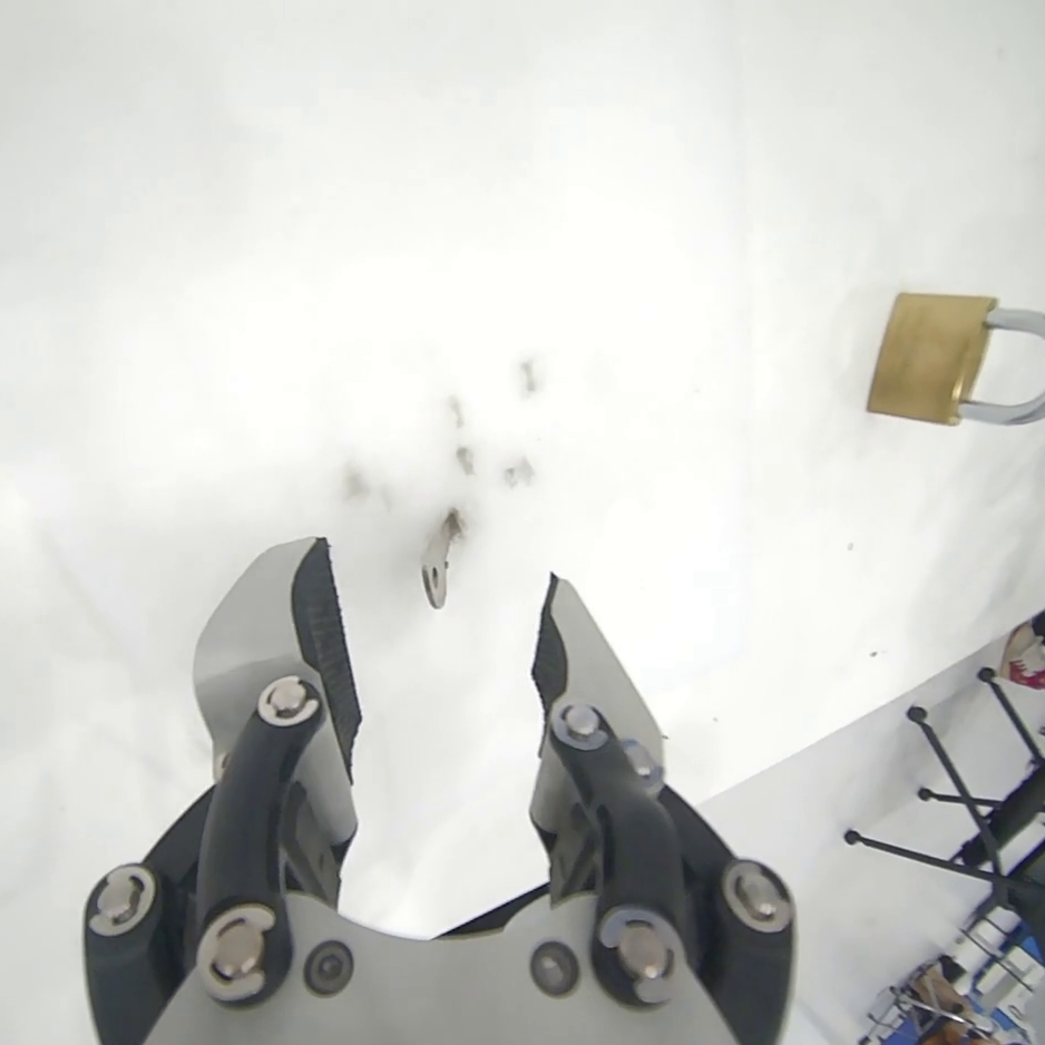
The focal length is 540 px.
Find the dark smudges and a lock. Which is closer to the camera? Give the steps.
Dark smudges: pixel (464, 457), depth ≈ 15.1 cm
Lock: pixel (935, 358), depth ≈ 18.3 cm
Compare the depths: 15.1 < 18.3
Answer: dark smudges
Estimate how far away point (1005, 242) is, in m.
0.201
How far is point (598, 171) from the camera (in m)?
0.132
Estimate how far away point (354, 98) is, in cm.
10.6
